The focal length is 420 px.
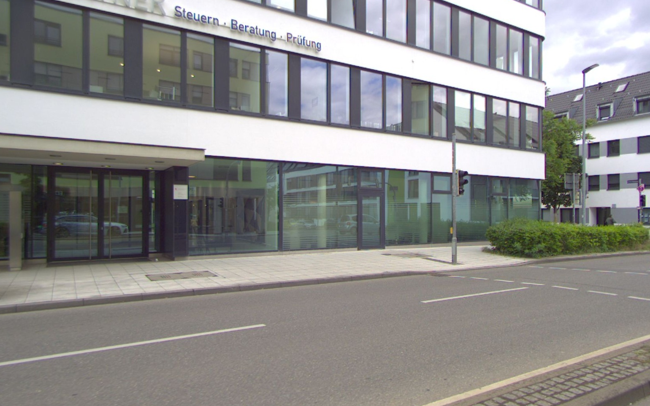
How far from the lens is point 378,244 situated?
1709cm

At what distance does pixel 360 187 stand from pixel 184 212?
274 inches

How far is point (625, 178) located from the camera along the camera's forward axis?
32.7 m

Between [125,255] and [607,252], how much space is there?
18.9 meters

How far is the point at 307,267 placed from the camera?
12.1 meters

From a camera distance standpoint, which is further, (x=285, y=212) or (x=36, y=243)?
(x=285, y=212)

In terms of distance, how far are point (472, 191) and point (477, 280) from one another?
40742mm

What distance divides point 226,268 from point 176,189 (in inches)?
118

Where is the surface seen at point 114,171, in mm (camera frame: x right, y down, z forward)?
(-6741, -976, 13019)

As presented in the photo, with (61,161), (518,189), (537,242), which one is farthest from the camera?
(518,189)

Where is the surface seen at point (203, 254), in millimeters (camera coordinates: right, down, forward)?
(-3908, 1587, 13200)

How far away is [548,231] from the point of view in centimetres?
1659

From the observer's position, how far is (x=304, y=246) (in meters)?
15.1

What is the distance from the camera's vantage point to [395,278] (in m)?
11.1

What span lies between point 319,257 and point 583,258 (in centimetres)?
1035

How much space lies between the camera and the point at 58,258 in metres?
12.3

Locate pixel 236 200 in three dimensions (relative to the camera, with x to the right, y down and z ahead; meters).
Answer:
(-8.02, -0.21, 37.21)

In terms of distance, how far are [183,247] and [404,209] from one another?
50.5 metres

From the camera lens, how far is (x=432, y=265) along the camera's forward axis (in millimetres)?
13347

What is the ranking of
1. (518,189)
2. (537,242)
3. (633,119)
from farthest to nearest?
(518,189), (633,119), (537,242)

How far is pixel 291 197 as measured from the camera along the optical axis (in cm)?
1487

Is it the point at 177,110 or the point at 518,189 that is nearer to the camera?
the point at 177,110

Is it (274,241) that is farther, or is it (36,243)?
(274,241)
